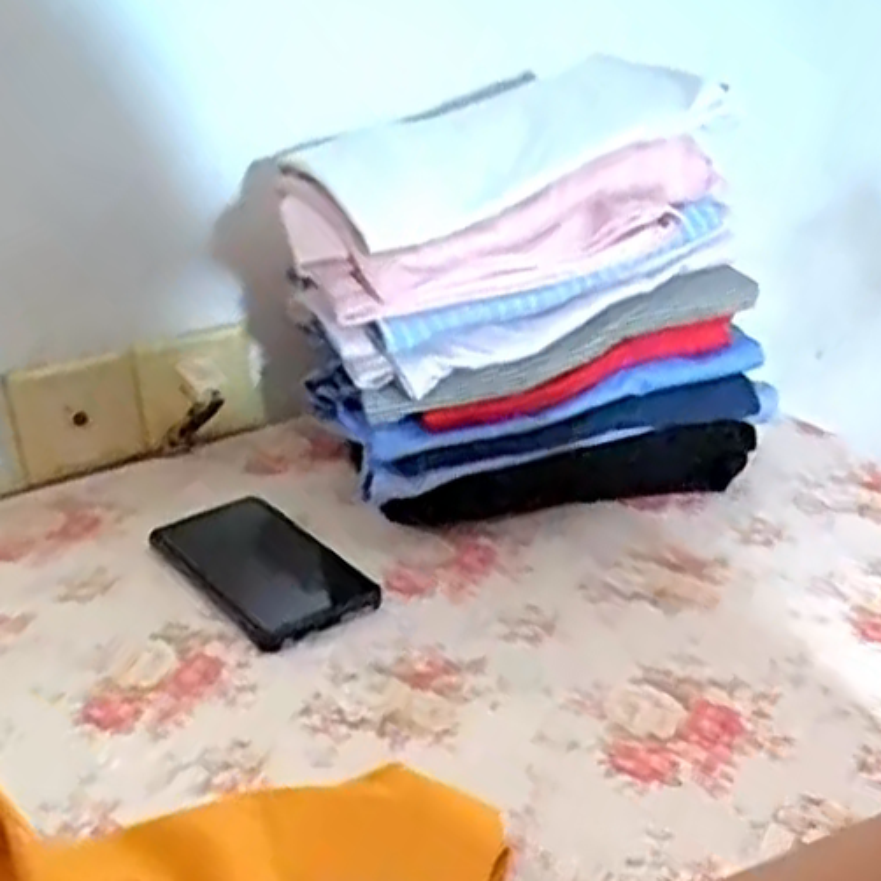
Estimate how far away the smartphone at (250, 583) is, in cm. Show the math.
Opposite edges: (149, 537), (381, 599)
Physical span across the line of sight: about 14.6 cm
Span in the image = sqrt((381 - 149)^2 + (599 - 537)^2) = 240 px
Focal length: about 1160 px
Depth = focal length * physical span / span in the image = 1160 * 14.6 / 240 = 70.6 cm
